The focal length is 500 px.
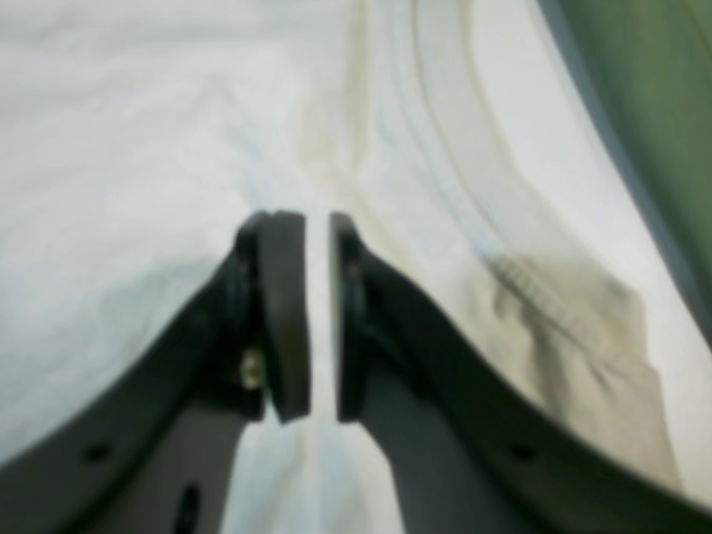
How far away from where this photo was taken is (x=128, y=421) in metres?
0.062

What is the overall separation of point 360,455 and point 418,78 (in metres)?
0.142

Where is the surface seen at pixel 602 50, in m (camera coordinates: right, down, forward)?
(0.093, -0.082, 0.198)

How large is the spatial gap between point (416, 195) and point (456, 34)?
6.6 cm

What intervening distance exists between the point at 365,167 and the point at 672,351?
0.418 ft

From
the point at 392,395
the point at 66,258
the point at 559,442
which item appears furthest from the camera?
the point at 66,258

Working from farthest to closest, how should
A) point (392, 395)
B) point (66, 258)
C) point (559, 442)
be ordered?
point (66, 258) > point (392, 395) > point (559, 442)

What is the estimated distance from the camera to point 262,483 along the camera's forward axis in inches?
6.72

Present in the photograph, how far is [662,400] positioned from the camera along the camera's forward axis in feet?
0.589

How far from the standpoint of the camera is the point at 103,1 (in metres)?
0.200

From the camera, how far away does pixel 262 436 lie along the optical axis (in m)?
0.173

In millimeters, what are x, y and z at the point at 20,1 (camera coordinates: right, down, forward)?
(-141, -112, 199)

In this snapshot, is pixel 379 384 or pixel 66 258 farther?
pixel 66 258

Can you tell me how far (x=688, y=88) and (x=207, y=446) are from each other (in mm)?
212

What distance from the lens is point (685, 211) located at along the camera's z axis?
0.189 m

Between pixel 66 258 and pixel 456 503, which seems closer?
pixel 456 503

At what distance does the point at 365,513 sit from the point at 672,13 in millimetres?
219

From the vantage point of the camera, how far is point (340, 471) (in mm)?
172

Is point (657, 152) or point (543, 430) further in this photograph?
point (657, 152)

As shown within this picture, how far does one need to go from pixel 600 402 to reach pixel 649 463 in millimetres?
25

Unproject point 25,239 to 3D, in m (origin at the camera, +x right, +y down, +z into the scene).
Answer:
(-0.130, -0.011, 0.184)

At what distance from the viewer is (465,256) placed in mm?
185

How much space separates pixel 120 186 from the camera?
0.615 feet
